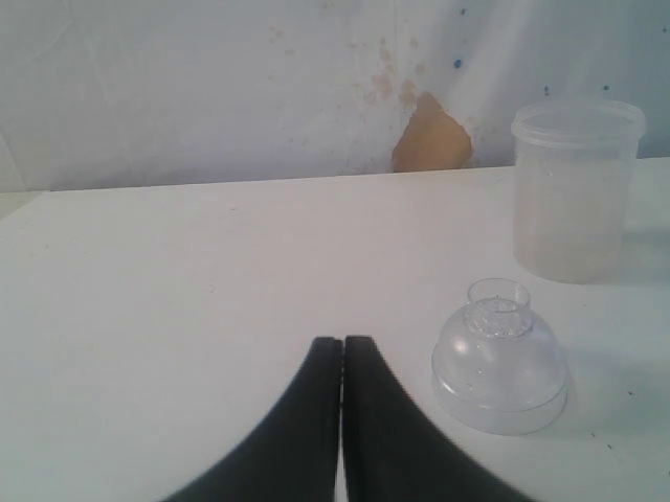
How much length does the frosted plastic tub at [576, 145] have?
Answer: 0.158 metres.
Compute the depth of the frosted plastic tub at [576, 145] in camera coordinates.
Answer: 0.398 metres.
